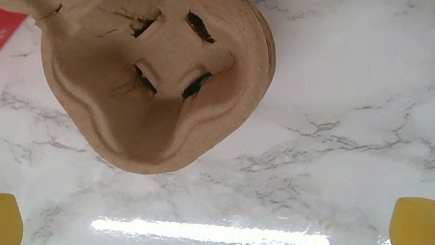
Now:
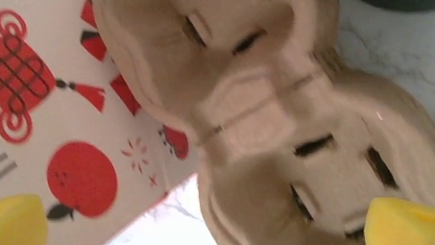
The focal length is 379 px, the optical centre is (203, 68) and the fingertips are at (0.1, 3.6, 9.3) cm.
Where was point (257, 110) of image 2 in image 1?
out of view
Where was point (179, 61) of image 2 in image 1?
out of view
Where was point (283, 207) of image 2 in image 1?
[127, 80]
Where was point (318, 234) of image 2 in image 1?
[161, 103]
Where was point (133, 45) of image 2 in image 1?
out of view
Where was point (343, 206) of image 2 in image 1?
[176, 69]
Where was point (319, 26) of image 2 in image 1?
out of view
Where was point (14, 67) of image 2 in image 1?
out of view
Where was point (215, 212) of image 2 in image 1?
[59, 78]
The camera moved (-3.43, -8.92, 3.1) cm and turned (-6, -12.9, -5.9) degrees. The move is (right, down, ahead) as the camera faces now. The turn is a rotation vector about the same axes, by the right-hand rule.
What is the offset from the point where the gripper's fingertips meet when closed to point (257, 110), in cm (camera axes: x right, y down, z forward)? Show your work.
Match in image 1: out of view, so can't triangulate
Depth: about 15.8 cm
Right of the camera = (x - centre x) * depth / focal length = (257 - 203) * 15.8 / 379 = 2.3 cm
Down from the camera = (y - centre y) * depth / focal length = (110 - 68) * 15.8 / 379 = 1.8 cm
Offset = (right, down, depth) - fingertips = (2.3, 1.8, 15.8) - (0.1, 3.6, 9.3) = (2.2, -1.8, 6.5) cm
Between the fingers? no
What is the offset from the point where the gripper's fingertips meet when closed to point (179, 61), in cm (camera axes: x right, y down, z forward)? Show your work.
Match in image 1: out of view, so can't triangulate
Depth: about 20.3 cm
Right of the camera = (x - centre x) * depth / focal length = (179 - 203) * 20.3 / 379 = -1.3 cm
Down from the camera = (y - centre y) * depth / focal length = (61 - 68) * 20.3 / 379 = -0.4 cm
Offset = (right, down, depth) - fingertips = (-1.3, -0.4, 20.3) - (0.1, 3.6, 9.3) = (-1.4, -4.0, 11.0) cm
Between the fingers? no
